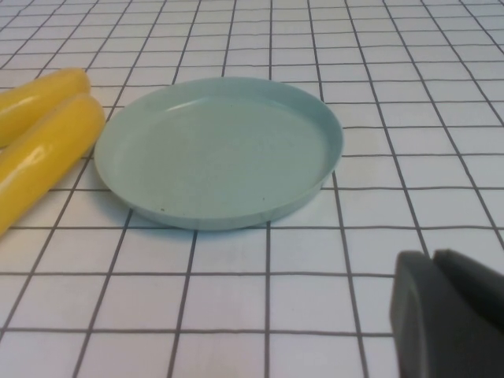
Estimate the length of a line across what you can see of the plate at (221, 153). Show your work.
True span ≈ 18.8 cm
Opposite edges: (94, 153), (340, 153)
Span in pixels = 340 − 94 = 246 px
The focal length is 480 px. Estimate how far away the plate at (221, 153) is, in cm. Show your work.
Depth = focal length × true span / span in pixels = 480 × 18.8 / 246 = 36.7 cm
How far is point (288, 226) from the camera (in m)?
0.330
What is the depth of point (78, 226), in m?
0.339
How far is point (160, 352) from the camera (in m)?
0.261
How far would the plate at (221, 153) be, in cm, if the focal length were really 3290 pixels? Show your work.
Depth = focal length × true span / span in pixels = 3290 × 18.8 / 246 = 251.4 cm
